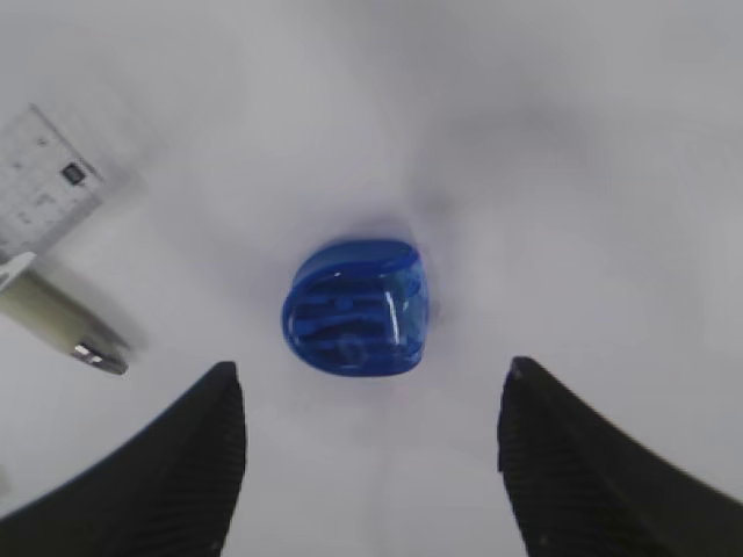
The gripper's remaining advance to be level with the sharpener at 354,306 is 0.04 m.
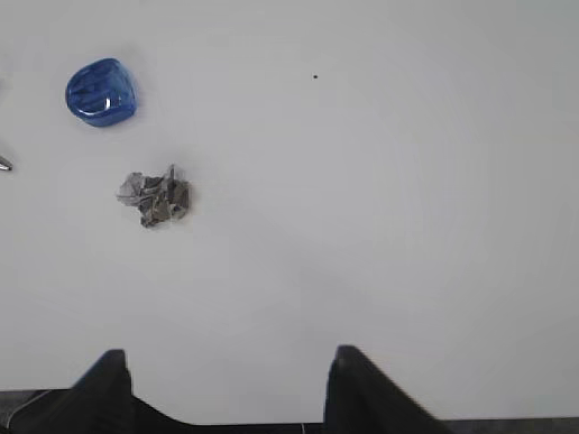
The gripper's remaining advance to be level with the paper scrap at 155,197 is 0.21 m.
